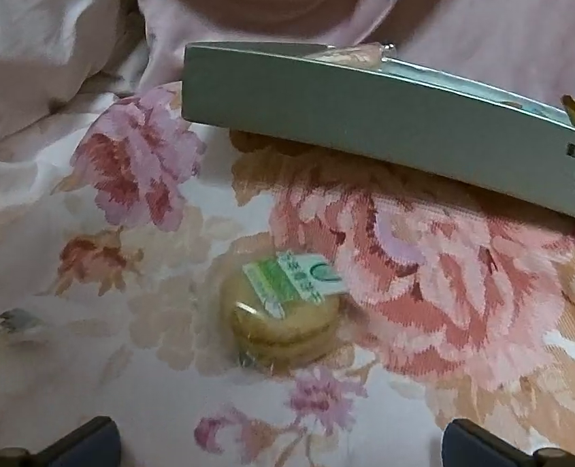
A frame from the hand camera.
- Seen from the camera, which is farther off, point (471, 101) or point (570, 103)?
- Point (570, 103)
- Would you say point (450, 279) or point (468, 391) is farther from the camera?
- Point (450, 279)
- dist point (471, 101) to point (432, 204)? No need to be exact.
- 6 centimetres
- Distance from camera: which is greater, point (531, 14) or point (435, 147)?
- Point (531, 14)
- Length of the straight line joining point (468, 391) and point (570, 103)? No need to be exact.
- 16 centimetres
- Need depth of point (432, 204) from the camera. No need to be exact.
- 23 centimetres
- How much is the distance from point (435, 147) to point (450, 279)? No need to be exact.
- 6 centimetres
